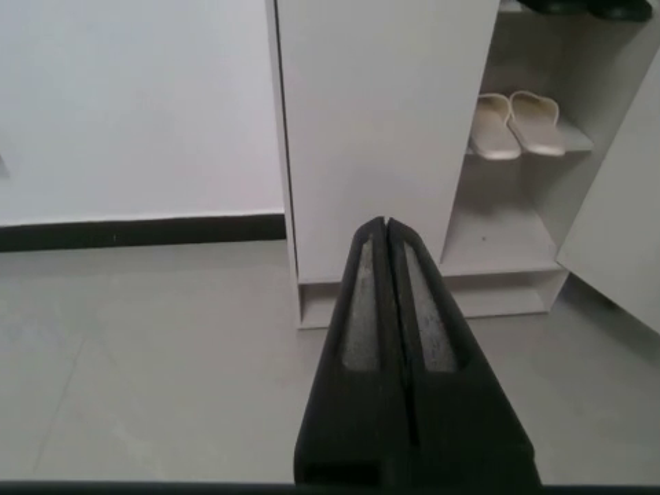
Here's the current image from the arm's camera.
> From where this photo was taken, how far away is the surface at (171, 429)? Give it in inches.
27.4in.
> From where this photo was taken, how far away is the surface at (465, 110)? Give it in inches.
21.0in.
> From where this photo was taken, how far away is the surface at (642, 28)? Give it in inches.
21.7in.
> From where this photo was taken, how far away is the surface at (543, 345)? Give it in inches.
31.5in.
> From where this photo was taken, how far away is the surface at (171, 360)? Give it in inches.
30.8in.
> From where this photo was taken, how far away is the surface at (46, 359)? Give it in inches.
31.0in.
